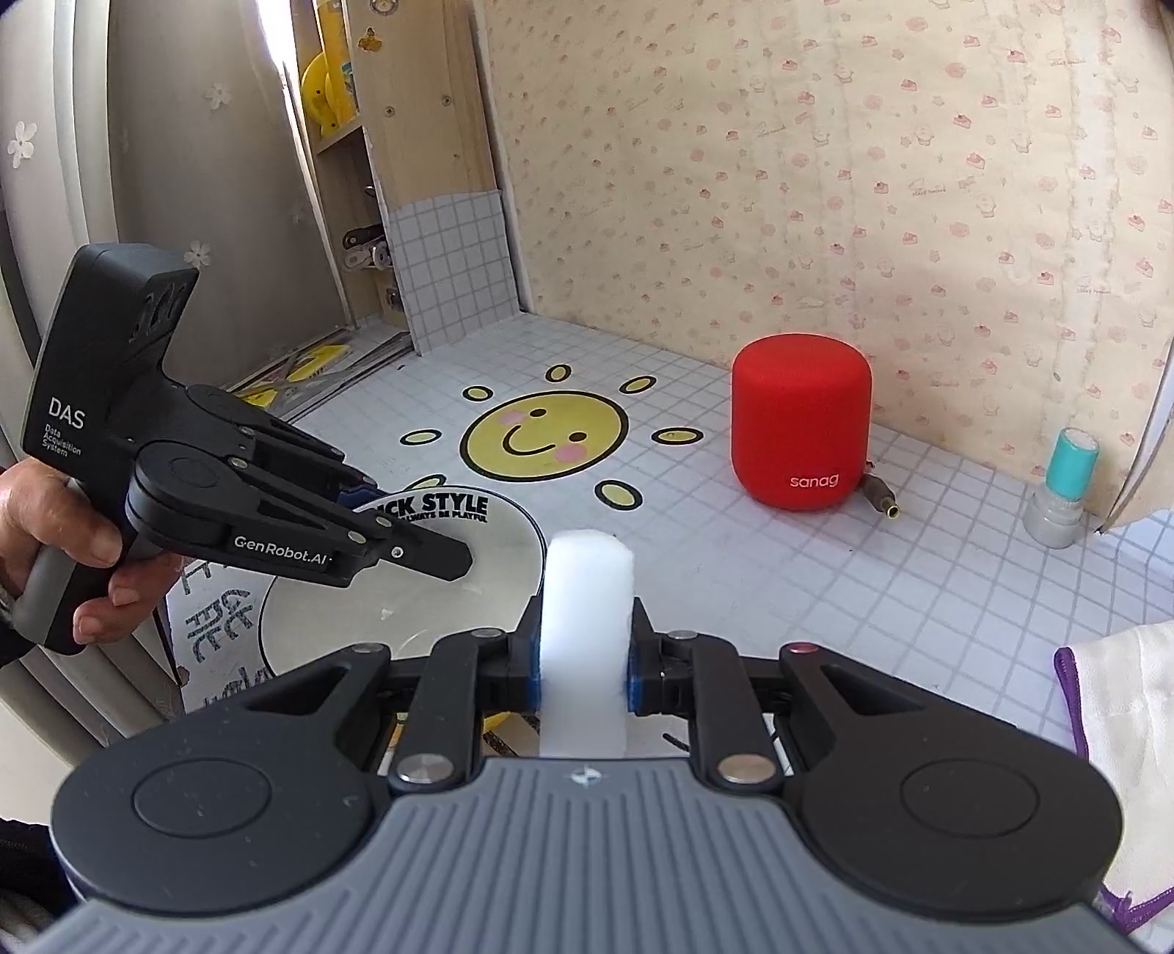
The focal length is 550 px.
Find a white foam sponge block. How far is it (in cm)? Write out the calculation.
Pixel: (588, 581)
Edge pixels: (540, 642), (629, 647)
Apparent size = sqrt((629 - 540)**2 + (647 - 642)**2) = 89 px
Physical size ~ 1.7 cm
Depth = focal length * physical size / apparent size = 550 * 1.7 / 89 = 10.5 cm
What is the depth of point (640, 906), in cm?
3.7
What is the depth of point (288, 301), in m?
0.615
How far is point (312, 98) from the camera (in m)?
0.481
